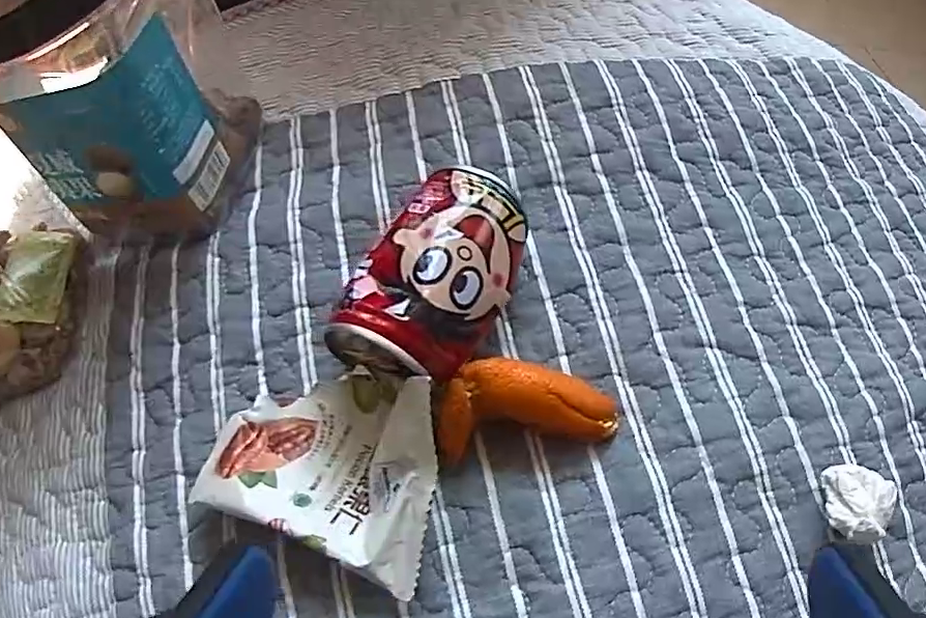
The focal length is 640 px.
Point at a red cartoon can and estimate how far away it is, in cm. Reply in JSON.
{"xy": [420, 303], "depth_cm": 22.0}
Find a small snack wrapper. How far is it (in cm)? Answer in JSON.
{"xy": [339, 467], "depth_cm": 23.6}
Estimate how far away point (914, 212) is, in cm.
31.3
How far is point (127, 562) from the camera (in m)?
0.216
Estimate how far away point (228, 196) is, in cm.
28.3
